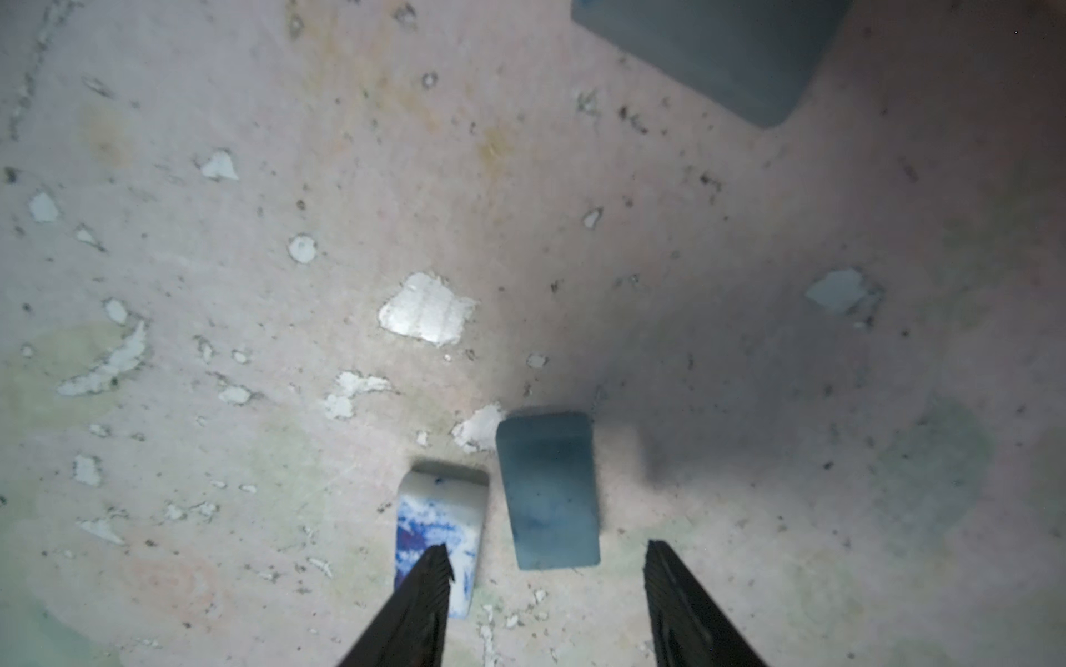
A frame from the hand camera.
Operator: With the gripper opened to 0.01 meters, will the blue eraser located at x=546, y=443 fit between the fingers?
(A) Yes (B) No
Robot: B
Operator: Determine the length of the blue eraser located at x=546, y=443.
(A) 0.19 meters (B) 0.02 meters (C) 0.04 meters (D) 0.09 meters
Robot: C
